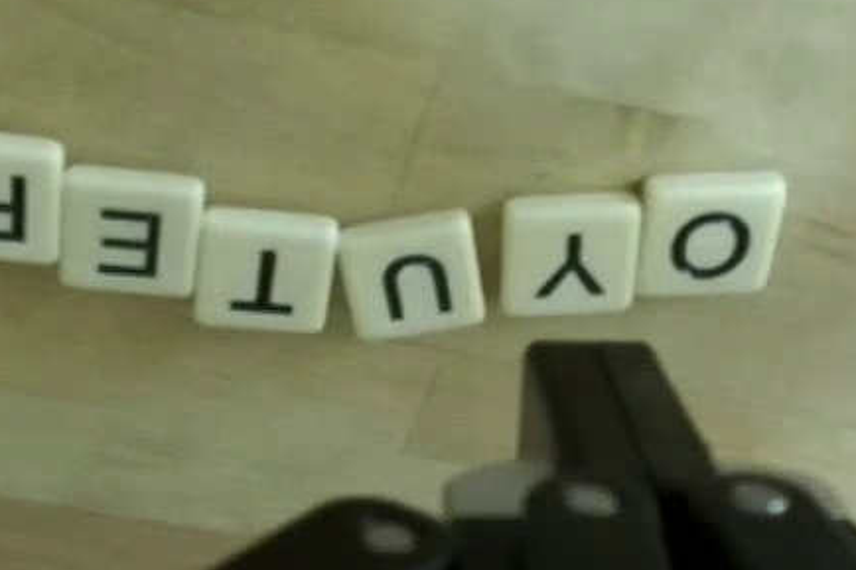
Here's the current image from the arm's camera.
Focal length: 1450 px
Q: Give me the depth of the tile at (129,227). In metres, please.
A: It's roughly 0.195 m from the lens.
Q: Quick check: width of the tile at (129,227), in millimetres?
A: Probably around 17 mm.
